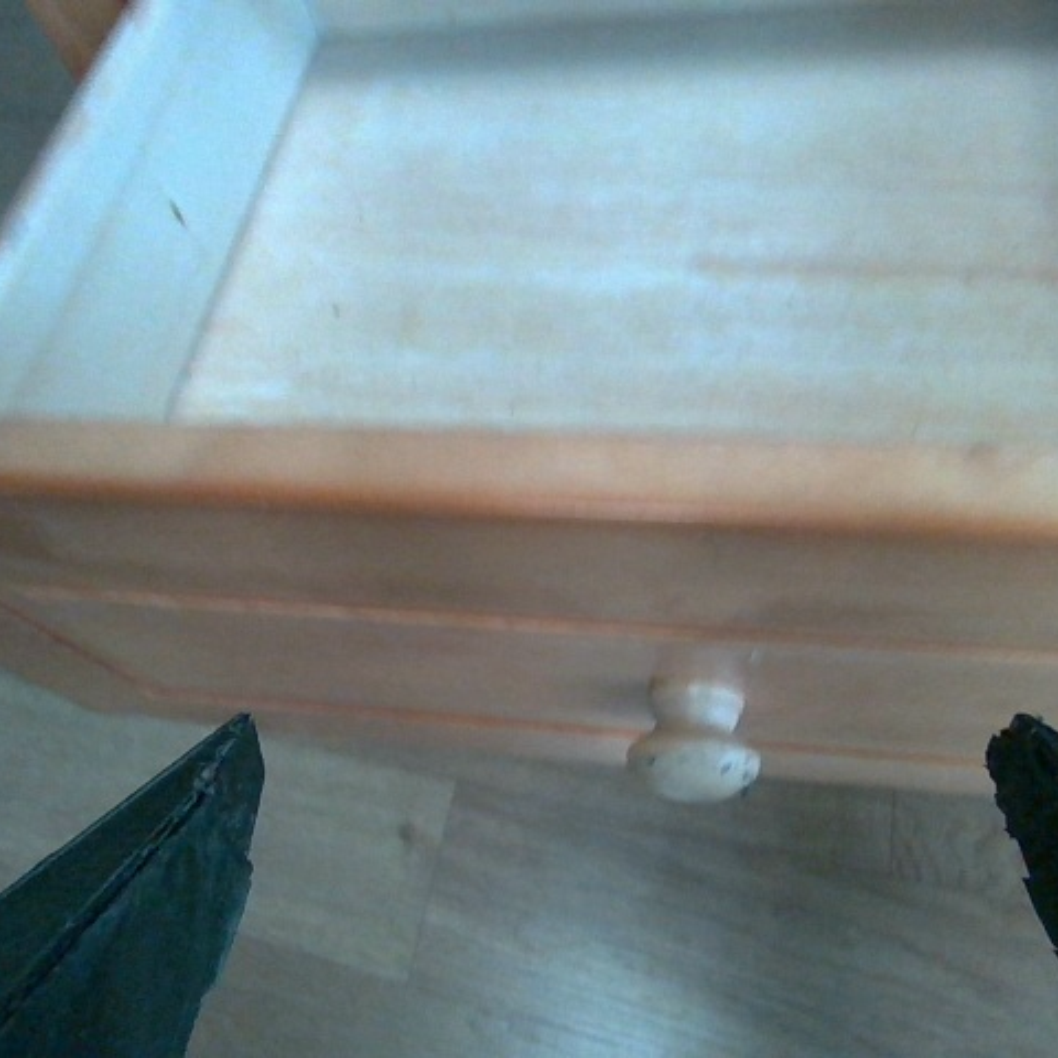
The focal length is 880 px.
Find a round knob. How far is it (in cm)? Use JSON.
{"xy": [688, 759], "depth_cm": 16.3}
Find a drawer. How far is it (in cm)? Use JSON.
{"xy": [527, 353], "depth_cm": 27.1}
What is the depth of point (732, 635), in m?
0.147
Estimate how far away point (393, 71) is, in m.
0.344
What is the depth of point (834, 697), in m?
0.167
